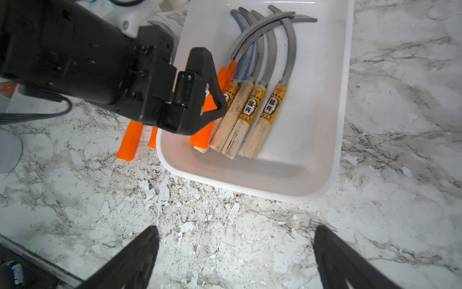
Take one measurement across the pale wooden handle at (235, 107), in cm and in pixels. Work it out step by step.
Actual span: about 12.8 cm
Edge pixels: (214, 149), (249, 80)
Apparent span = sqrt((249 - 214)^2 + (149 - 80)^2) = 77 px
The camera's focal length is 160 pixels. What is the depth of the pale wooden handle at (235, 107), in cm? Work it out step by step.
Depth = focal length * actual span / apparent span = 160 * 12.8 / 77 = 26.6 cm
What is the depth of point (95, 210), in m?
0.323
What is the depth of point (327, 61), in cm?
28.1
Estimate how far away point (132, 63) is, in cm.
11.7
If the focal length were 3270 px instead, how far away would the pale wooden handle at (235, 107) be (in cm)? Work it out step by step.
Depth = focal length * actual span / apparent span = 3270 * 12.8 / 77 = 543.6 cm
